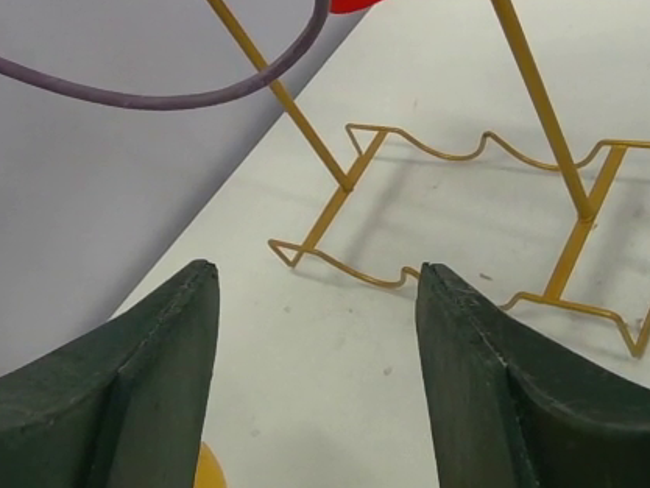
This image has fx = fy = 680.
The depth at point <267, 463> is 55.7 cm.
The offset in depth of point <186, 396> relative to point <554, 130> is -31.2 cm.
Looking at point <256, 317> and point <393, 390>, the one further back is point <256, 317>.
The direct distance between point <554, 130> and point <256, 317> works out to 35.0 cm.
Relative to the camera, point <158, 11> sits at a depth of 73.9 cm.
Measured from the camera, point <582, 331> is 48.6 cm away.
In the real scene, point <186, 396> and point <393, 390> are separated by 43.7 cm, point to point.
